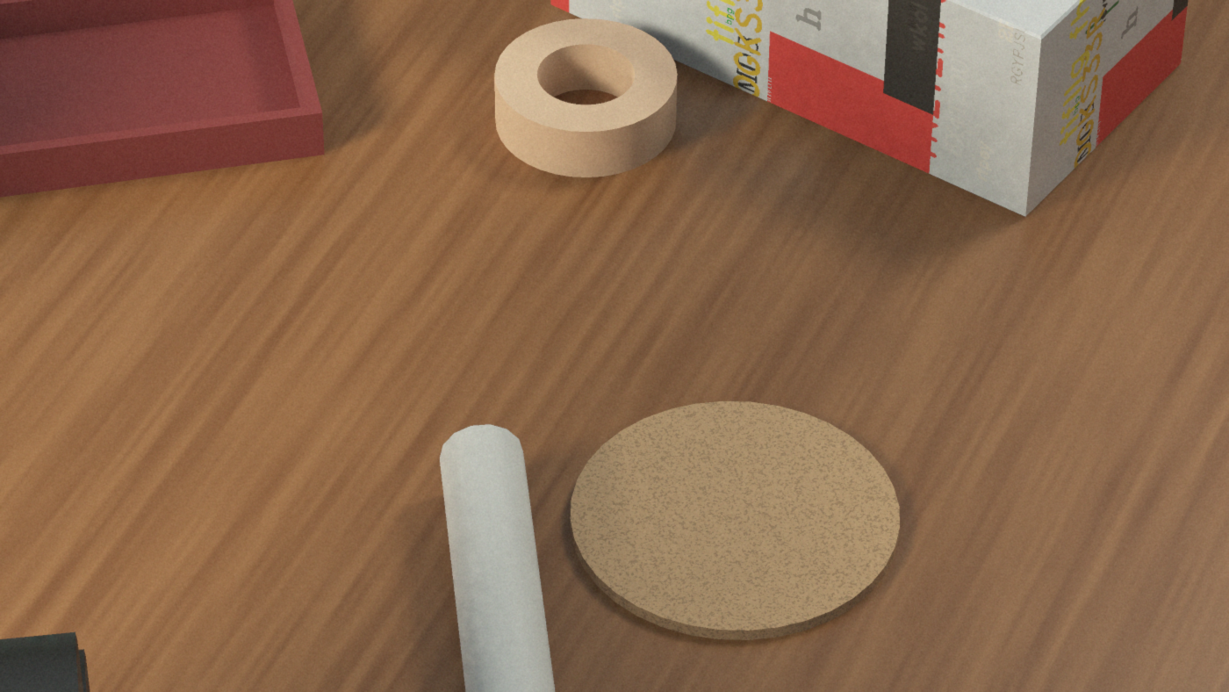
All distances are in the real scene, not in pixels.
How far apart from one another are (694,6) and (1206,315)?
0.666ft

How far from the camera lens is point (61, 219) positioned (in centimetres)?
141.2

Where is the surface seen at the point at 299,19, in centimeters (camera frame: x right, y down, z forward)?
(-10.6, -11.0, 149.1)

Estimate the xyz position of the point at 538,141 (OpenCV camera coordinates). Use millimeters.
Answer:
(-25, -66, 1425)

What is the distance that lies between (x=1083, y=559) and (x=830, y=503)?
0.252 ft

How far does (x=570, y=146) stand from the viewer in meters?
1.421

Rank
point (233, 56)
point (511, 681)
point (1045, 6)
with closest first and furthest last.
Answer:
point (511, 681)
point (1045, 6)
point (233, 56)

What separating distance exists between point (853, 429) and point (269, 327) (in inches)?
7.33

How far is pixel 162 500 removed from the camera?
1.315m

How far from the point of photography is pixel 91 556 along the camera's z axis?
1.298 metres

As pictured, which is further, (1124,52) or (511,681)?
(1124,52)

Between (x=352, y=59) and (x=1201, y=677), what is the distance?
383 millimetres

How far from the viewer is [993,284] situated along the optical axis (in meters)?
1.391

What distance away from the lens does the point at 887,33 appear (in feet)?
4.614

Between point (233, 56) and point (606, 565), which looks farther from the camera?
point (233, 56)

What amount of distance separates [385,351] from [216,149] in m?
0.106

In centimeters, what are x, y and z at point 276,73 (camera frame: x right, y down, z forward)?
(-11.2, -9.1, 146.4)

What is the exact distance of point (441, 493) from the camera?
1.319 m

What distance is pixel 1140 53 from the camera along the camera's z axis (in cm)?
144.0

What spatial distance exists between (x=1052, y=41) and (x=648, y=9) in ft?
0.516

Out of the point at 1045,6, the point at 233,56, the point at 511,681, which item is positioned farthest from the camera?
the point at 233,56

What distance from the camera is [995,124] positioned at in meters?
1.400
